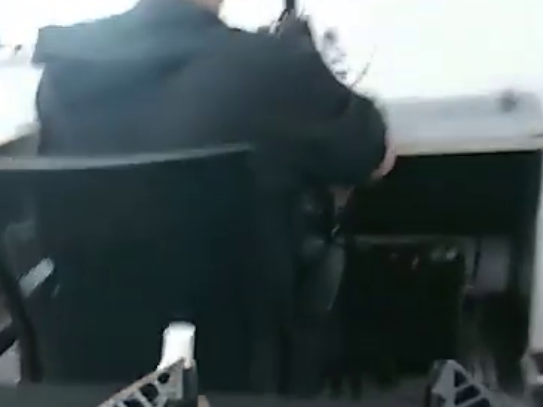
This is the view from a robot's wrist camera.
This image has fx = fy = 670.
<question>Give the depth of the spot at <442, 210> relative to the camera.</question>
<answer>159.3 centimeters</answer>
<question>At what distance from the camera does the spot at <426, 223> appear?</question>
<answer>161.2 centimeters</answer>
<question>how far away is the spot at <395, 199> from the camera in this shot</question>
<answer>159.6 centimeters</answer>
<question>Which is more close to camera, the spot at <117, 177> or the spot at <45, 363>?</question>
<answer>the spot at <117, 177></answer>
